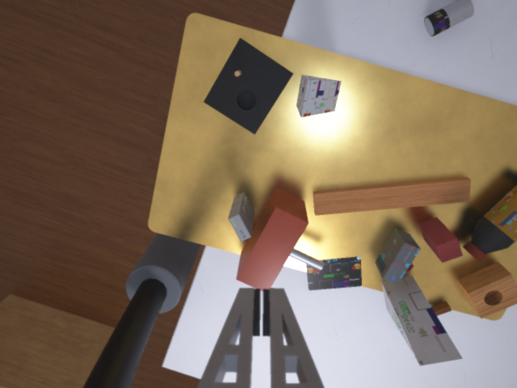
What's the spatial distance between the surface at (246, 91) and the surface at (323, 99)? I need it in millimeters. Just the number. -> 112
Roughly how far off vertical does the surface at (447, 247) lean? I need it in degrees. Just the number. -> 90
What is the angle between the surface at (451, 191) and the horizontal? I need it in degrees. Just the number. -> 0
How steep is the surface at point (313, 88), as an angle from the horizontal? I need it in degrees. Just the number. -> 65
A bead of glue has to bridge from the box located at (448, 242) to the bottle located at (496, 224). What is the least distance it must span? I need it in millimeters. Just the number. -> 26
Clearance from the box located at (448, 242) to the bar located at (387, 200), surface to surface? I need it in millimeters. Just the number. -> 25
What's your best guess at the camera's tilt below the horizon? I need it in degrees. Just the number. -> 70
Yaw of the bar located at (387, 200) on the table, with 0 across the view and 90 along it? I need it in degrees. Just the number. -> 7
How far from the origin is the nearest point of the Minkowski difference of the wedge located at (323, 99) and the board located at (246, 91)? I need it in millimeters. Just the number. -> 12
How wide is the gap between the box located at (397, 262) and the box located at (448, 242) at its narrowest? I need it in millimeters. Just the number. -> 16
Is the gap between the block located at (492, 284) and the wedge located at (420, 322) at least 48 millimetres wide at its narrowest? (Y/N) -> Y
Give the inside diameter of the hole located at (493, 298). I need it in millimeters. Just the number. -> 27
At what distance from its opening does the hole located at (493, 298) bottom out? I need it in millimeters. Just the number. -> 20
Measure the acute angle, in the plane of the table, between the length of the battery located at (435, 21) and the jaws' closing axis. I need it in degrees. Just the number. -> 28
